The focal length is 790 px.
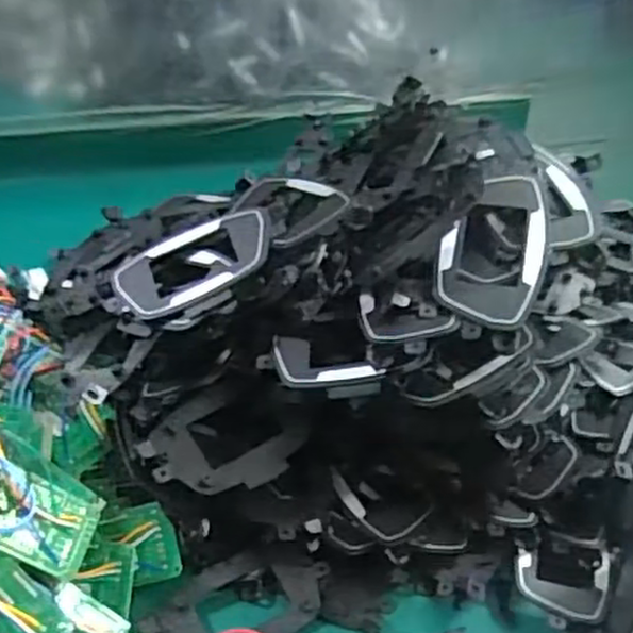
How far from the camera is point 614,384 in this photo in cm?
54.6

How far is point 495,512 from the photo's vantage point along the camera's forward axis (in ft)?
1.589

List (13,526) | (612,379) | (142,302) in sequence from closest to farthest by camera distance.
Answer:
1. (13,526)
2. (142,302)
3. (612,379)

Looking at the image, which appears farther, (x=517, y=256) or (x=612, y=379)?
(x=612, y=379)

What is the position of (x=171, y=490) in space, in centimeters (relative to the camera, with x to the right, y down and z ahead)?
(-9.0, 10.9, 47.8)

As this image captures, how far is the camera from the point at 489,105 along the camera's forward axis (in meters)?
1.012

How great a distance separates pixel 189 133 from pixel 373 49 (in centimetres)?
39.1

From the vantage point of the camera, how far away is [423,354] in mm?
432

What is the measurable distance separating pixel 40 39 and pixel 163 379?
0.869 metres

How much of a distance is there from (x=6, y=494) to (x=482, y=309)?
0.285 m

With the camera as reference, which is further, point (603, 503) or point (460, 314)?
point (603, 503)

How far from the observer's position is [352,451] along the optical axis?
518 mm

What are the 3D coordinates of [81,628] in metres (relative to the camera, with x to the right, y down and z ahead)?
(-0.137, 0.182, 0.438)

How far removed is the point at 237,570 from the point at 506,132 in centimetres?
33.5

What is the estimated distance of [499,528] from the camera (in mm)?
475

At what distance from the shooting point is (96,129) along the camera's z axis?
927 millimetres

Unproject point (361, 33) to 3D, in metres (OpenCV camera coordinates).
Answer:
(0.064, -0.396, 1.193)

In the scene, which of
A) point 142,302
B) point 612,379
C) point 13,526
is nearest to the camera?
point 13,526

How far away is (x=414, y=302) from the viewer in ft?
1.476

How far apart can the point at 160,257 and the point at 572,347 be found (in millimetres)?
264

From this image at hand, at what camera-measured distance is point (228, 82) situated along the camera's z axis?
115.0 cm

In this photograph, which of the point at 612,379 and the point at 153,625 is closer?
the point at 153,625

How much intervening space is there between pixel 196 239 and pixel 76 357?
107mm
